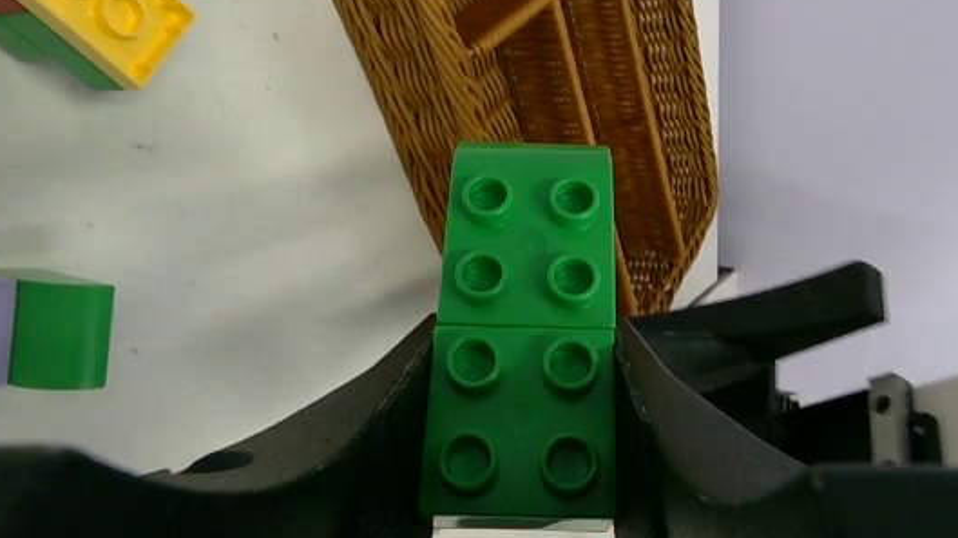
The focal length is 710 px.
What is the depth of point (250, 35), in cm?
29.8
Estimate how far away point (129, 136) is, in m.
0.26
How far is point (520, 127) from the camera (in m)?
0.46
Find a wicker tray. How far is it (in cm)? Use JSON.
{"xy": [459, 58], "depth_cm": 32.2}
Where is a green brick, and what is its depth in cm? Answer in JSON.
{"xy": [518, 426], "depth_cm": 11.8}
